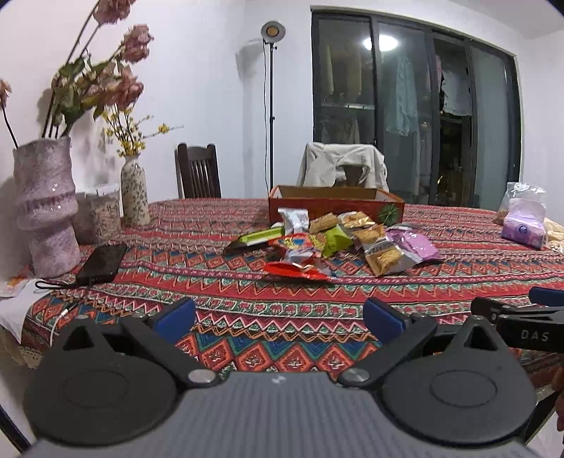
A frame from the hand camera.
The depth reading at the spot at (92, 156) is 0.55 m.
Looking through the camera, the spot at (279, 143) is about 2.08 m away.
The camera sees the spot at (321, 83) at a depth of 2.08 m.
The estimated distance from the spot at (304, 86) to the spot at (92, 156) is 1.87 m.
